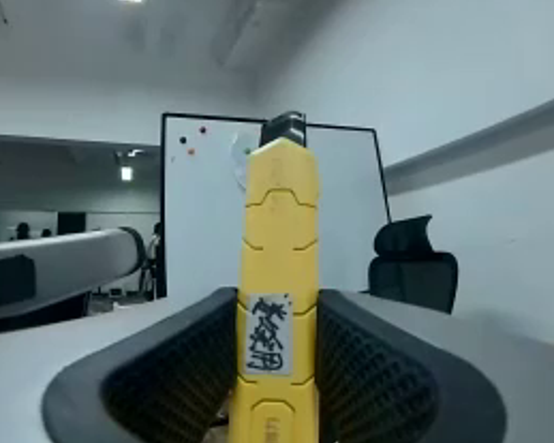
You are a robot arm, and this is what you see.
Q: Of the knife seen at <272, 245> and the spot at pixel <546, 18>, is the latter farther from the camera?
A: Yes
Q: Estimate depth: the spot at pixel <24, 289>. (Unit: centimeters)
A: About 12.6 cm
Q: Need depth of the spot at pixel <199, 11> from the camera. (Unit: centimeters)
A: About 259.7 cm
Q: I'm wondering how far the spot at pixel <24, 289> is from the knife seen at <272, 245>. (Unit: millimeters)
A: About 112 mm
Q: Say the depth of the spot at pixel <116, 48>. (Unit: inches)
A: About 110.2 in
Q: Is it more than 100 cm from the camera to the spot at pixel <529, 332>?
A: Yes
